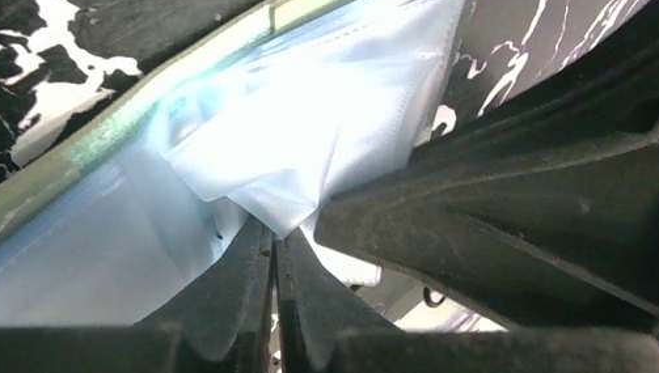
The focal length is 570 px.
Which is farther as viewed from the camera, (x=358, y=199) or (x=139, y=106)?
(x=358, y=199)

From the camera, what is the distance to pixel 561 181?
126 millimetres

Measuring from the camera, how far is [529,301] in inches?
5.68

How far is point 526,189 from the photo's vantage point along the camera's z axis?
5.08 inches

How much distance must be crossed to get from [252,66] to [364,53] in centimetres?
2.6

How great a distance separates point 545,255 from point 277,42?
0.254 ft

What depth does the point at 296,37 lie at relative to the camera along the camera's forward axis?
106 mm

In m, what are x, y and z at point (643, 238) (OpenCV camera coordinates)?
(0.069, 0.011, 0.131)

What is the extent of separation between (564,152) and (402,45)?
0.039 m

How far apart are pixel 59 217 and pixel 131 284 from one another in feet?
0.090

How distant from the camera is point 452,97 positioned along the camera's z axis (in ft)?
0.659

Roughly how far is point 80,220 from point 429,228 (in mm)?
81

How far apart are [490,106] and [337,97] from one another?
0.443 ft

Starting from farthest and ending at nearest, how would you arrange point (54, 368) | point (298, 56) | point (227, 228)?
point (227, 228) > point (298, 56) > point (54, 368)

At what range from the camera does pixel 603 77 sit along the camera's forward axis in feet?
0.398

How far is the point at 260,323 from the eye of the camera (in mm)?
81

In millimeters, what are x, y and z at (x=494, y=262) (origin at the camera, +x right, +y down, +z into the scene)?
(39, 18, 142)

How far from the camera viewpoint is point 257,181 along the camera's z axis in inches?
4.71

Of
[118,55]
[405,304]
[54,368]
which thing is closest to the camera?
[54,368]

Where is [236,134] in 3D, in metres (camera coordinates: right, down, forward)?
(-0.018, -0.010, 0.108)

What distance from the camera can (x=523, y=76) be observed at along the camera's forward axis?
24.2 centimetres

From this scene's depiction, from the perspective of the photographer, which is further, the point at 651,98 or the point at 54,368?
the point at 651,98

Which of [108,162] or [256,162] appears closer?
[108,162]
